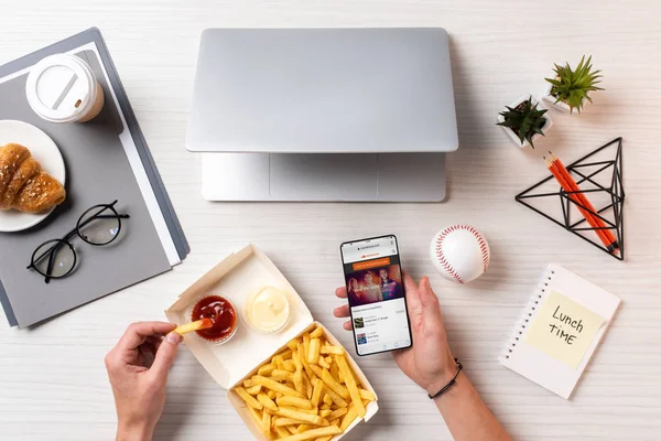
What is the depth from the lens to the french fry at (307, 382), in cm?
78.5
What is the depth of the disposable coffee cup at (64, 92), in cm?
78.3
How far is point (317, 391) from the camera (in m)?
0.77
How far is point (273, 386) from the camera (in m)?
0.77
